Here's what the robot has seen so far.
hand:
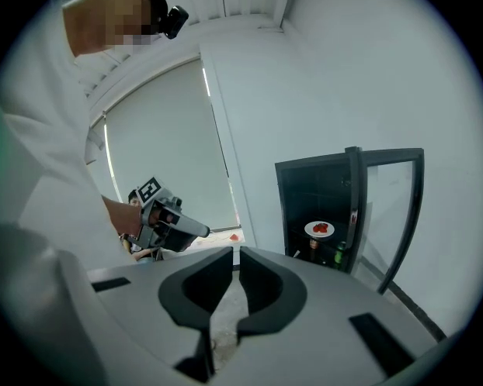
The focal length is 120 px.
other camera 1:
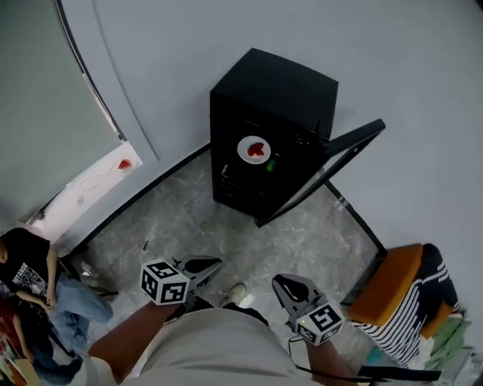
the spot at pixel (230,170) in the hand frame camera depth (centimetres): 98
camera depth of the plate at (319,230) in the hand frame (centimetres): 52
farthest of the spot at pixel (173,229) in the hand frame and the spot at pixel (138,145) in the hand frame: spot at pixel (138,145) in the hand frame
